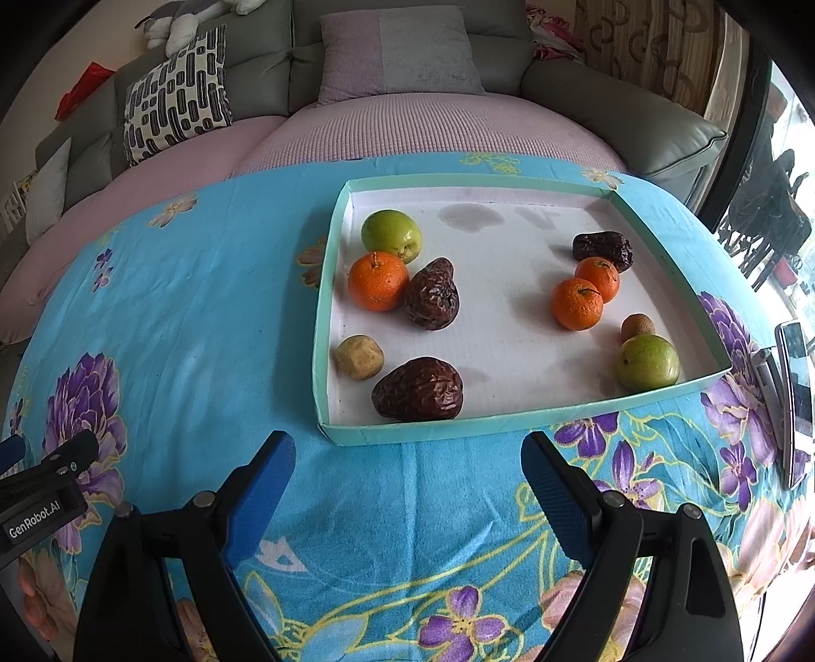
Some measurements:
Prompt: Along the viewing direction, how far away is the shallow teal-rimmed tray located at <459, 421>?
Response: It's about 134mm away.

Prompt: Across, is the small tan fruit located at <359, 358> bigger than 60mm? Write 1 for yes and 0 for no.
Response: 0

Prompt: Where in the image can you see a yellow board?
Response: I can't see the yellow board here.

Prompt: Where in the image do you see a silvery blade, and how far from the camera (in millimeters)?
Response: There isn't a silvery blade in this view.

Prompt: Find a date. Give the pixel, then the depth in millimeters.
Response: <602, 251>, 208mm

Prompt: Locate a green fruit with one point.
Response: <647, 362>

